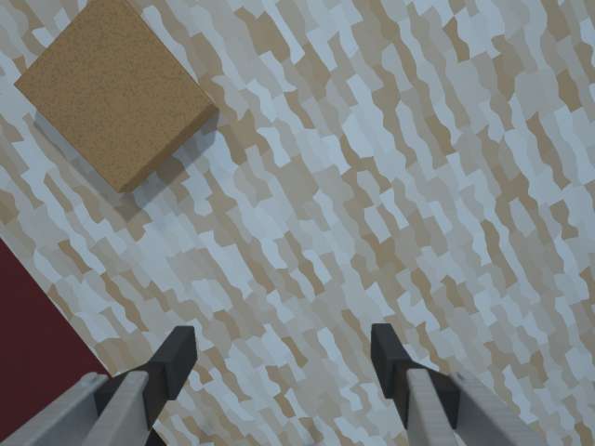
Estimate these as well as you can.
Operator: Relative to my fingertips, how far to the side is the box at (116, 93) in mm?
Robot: Should be 116 mm left.
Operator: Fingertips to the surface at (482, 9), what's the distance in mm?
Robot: Distance is 255 mm.
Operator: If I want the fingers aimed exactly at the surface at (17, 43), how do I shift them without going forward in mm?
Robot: Needs 196 mm left and 163 mm up to point at the surface at (17, 43).
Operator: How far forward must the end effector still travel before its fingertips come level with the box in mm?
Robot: 88 mm in the pointing direction.
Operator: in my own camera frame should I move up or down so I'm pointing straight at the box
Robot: Up, in its own frame.
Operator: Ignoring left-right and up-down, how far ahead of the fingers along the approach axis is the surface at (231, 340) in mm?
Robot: Around 105 mm to go.
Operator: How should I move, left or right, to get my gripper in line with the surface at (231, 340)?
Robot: The answer is left.
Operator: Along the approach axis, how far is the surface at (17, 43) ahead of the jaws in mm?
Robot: About 109 mm, forward only.
